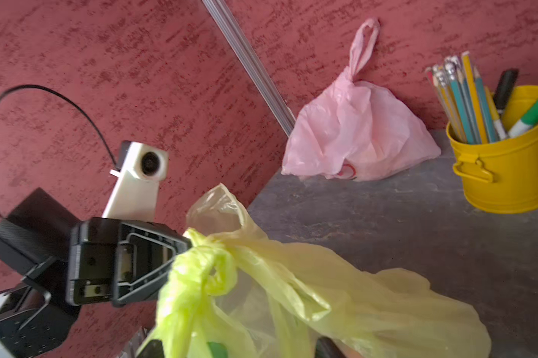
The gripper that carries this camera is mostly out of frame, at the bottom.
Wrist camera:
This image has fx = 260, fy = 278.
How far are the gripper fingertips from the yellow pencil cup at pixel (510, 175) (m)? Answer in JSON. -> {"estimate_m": 0.391}
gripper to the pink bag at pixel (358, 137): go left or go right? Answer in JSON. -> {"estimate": "right"}
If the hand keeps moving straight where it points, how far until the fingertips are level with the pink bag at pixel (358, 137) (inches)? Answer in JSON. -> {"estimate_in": 14.7}
